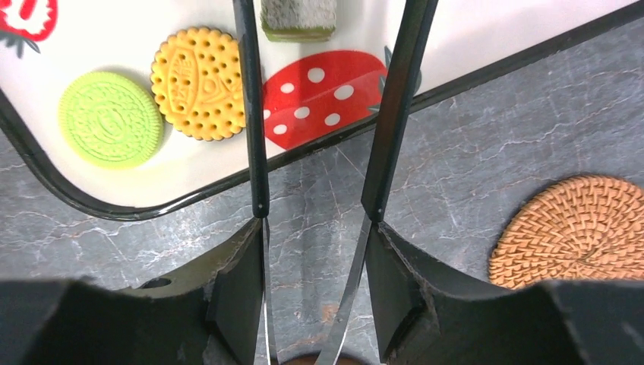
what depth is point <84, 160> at ~15.1 centimeters.
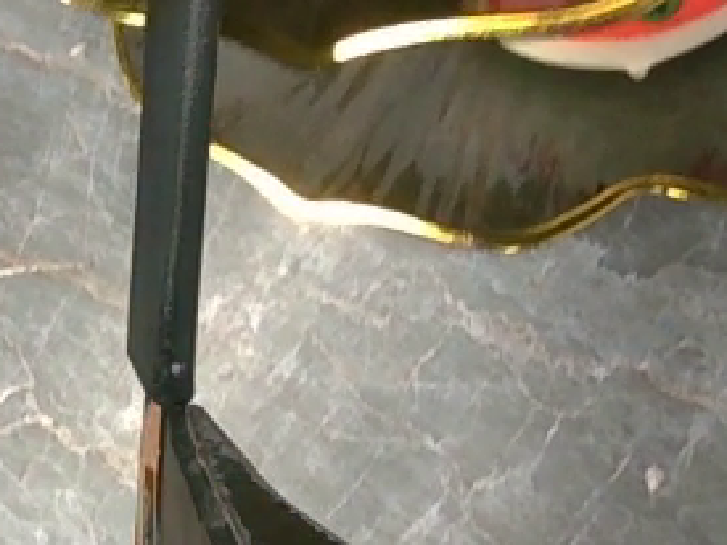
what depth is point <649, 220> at ~25.5 centimeters.
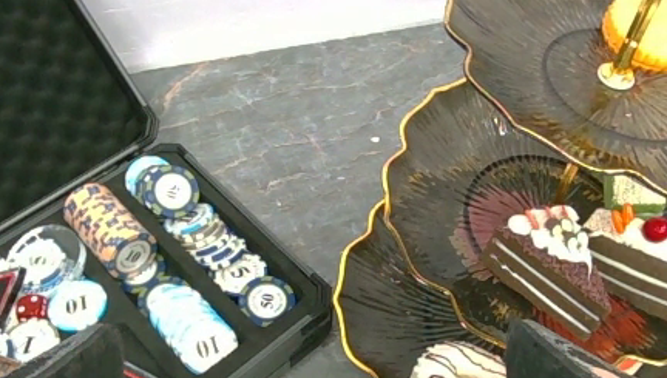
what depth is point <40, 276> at ~45.9 centimeters.
